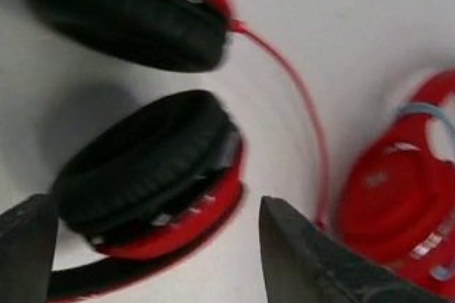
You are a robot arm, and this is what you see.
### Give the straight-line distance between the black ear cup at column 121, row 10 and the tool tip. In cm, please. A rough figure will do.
7

